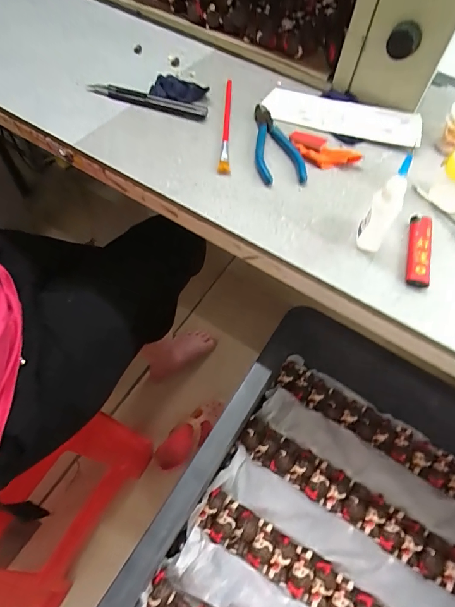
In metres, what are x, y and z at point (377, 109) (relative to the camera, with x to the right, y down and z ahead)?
(0.169, -0.219, 0.429)

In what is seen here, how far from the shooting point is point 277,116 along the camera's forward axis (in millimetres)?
436

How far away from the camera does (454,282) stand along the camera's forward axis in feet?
1.087

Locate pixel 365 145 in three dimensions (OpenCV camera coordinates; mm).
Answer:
(150, -171, 414)

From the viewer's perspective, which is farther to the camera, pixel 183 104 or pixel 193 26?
pixel 193 26

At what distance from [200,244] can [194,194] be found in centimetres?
24.9

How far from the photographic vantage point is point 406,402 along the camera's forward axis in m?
0.447

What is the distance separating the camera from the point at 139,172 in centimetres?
37.2

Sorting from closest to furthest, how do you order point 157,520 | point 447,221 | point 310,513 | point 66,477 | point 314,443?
point 157,520, point 447,221, point 310,513, point 314,443, point 66,477

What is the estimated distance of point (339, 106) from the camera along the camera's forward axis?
438 millimetres

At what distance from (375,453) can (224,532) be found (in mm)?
197

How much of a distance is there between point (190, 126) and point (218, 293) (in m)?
0.787

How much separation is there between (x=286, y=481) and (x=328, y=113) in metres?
0.422

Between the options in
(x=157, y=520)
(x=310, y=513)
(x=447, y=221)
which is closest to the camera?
(x=157, y=520)

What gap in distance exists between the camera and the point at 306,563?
39.5 cm

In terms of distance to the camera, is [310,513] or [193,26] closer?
[310,513]

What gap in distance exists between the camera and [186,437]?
90.1cm

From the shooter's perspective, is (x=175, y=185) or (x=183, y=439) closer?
(x=175, y=185)

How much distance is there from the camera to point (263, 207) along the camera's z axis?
361mm

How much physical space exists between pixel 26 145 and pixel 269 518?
4.220 feet

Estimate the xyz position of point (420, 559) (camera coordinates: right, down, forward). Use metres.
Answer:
(0.205, 0.272, 0.403)

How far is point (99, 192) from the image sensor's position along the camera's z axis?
124.9 cm

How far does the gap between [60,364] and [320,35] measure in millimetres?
513
